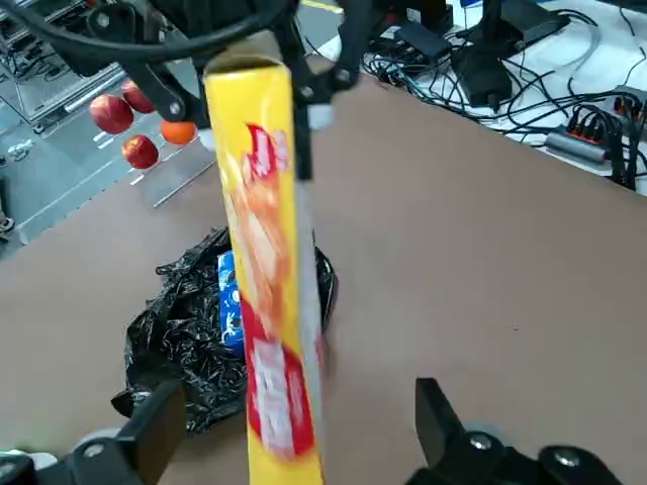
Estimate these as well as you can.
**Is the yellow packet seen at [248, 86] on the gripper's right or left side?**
Left

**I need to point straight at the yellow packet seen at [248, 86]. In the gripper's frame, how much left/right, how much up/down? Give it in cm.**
Left 2.6 cm, up 12.3 cm

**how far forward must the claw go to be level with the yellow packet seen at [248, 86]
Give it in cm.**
3.4 cm

